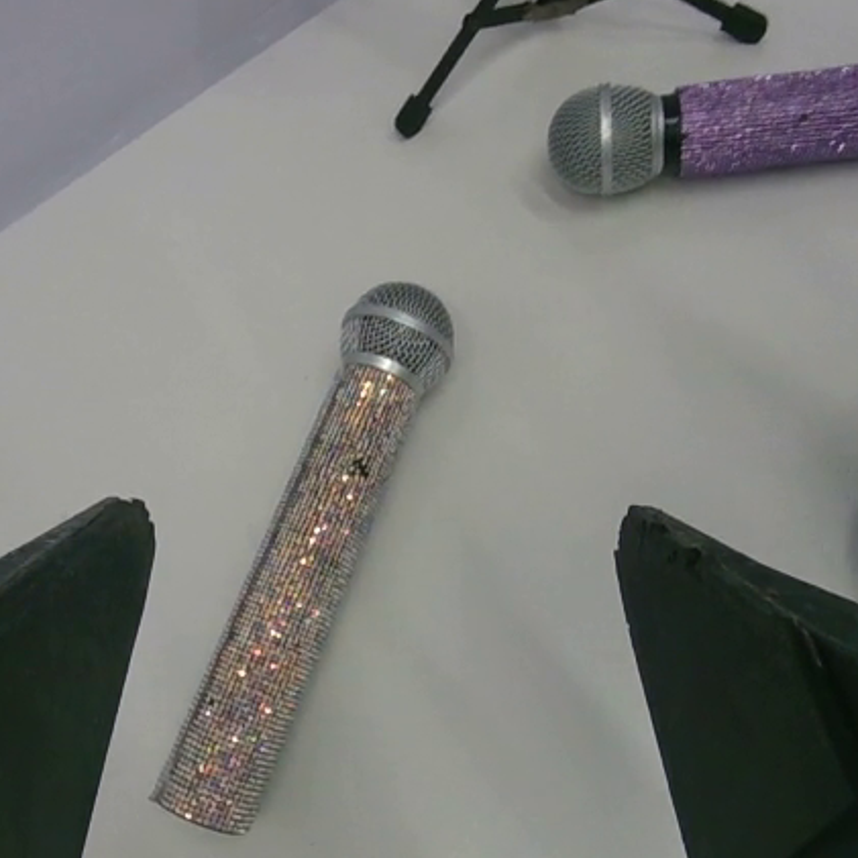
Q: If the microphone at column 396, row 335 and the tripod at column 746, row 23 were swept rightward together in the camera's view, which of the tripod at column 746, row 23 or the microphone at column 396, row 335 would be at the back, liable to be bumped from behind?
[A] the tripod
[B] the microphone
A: B
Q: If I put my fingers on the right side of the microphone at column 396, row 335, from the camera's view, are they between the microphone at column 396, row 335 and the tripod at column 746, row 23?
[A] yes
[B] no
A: A
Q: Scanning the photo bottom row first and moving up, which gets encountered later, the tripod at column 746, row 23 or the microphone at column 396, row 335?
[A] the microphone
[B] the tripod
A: B
